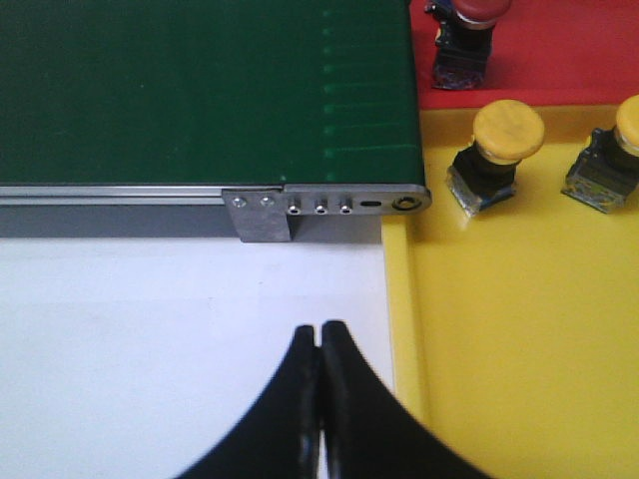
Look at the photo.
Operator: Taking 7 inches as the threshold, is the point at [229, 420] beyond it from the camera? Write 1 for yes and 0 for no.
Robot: 1
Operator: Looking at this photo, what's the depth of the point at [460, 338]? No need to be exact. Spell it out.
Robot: twelve inches
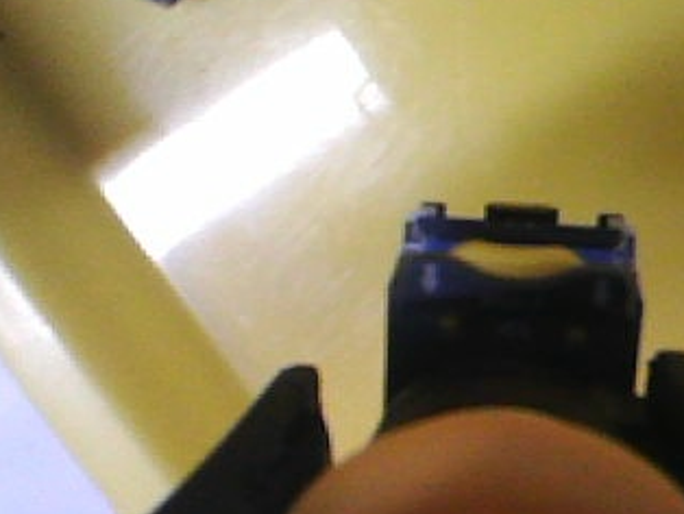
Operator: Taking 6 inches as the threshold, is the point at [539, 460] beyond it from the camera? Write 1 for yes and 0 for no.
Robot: 0
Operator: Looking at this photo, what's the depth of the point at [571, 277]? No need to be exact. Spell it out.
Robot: five inches
